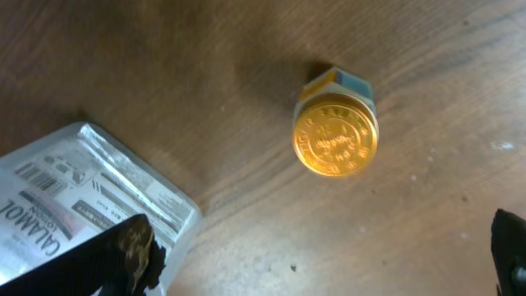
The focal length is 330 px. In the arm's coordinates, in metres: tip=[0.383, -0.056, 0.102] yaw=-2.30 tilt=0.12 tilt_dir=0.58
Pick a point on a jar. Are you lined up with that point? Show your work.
Jar: pixel (334, 134)
Spot straight below the gripper: (326, 139)
Gap right in the picture: about 0.004 m
Gap up in the picture: about 0.003 m
Picture right, in the arm's axes = (cos(yaw), sin(yaw)) = (cos(-2.30), sin(-2.30)) = (-0.666, -0.746)
Picture up, in the arm's axes = (-sin(yaw), cos(yaw)) = (0.746, -0.666)
Move = gap right * picture right + gap up * picture up = 0.004 * (-0.666, -0.746) + 0.003 * (0.746, -0.666) = (0.000, -0.005) m
Goal = tip + move = (0.383, -0.056) + (0.000, -0.005) = (0.383, -0.061) m
Distance to move = sqrt(0.000^2 + (-0.005)^2) = 0.005 m
Lined up (within 0.02 m)? 0.005 < 0.02, so yes
